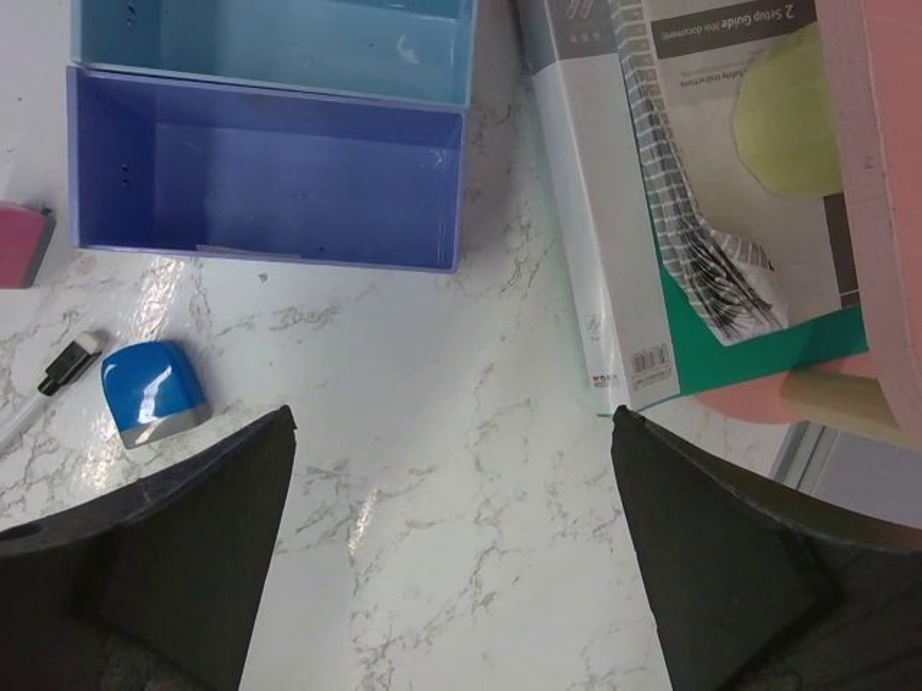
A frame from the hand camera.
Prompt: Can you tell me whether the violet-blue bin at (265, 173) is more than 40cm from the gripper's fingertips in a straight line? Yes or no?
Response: No

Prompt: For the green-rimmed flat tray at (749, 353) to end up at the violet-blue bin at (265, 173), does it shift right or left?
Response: left

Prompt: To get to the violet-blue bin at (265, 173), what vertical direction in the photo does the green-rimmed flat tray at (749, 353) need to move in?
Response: up

